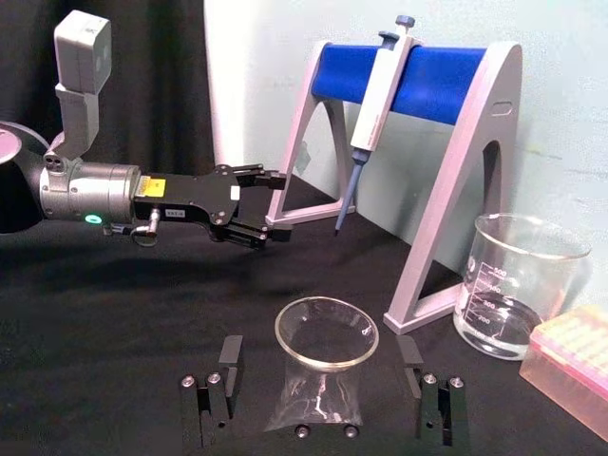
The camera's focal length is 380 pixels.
Say the depth of the surface at [26, 55]. [centimetres] The camera is 74.7 cm from the surface at [26, 55].
Who's farther from the camera here, the surface at [455, 228] or the surface at [458, 137]? I think the surface at [455, 228].
In terms of distance from the camera, by what margin does the surface at [152, 40] exceed the surface at [428, 278]? [centimetres] The gap is 38.9 cm.
Could you estimate how far the surface at [329, 218] is from the camera? [centimetres] Roughly 63.9 cm.
